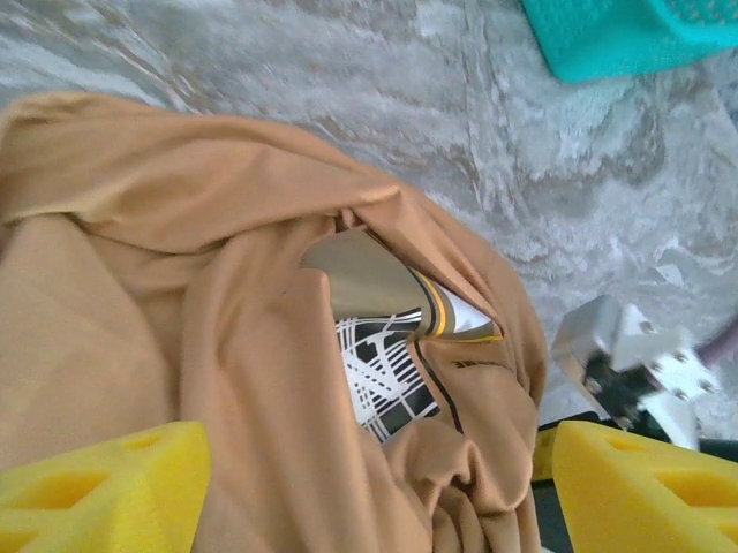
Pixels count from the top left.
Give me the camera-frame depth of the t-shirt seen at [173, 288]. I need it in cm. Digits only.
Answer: 21
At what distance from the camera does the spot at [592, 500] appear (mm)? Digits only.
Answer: 78
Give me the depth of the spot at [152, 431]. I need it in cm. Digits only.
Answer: 8
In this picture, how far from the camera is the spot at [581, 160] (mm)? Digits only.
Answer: 376
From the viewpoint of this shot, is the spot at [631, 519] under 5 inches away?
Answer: Yep
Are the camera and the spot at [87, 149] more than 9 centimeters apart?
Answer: Yep
